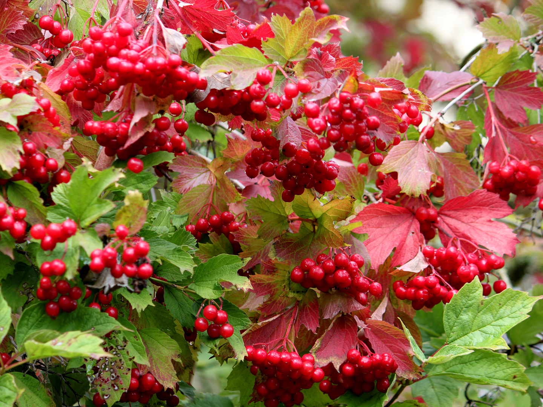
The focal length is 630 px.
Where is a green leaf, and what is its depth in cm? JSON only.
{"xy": [64, 322], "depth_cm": 36.7}
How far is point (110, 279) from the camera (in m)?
0.352
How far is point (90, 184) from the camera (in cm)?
35.4
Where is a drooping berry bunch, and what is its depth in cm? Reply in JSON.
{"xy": [249, 99], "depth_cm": 39.4}
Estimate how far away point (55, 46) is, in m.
0.455
